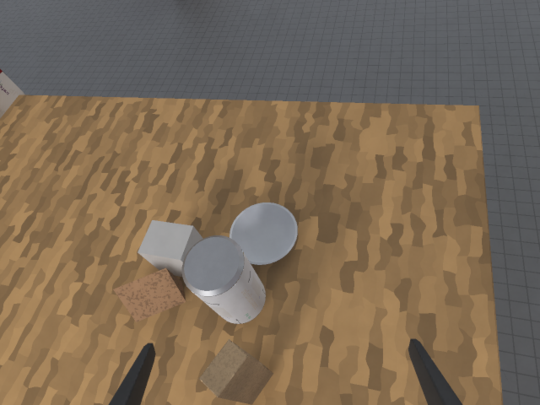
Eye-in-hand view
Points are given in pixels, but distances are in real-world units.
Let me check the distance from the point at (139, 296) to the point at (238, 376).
21 centimeters
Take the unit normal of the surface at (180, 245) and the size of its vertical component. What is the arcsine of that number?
89 degrees
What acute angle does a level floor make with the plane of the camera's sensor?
33 degrees
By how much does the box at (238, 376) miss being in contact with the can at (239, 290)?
5 centimeters
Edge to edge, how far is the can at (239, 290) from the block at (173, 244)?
3 centimeters
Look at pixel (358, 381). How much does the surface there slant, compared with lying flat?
0 degrees
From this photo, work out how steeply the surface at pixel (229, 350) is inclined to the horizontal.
0 degrees
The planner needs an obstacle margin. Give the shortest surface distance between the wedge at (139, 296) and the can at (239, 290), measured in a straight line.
4 centimeters
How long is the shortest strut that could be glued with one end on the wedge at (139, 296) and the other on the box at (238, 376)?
12 centimeters
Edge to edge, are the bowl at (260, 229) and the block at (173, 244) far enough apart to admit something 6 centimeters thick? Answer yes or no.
No
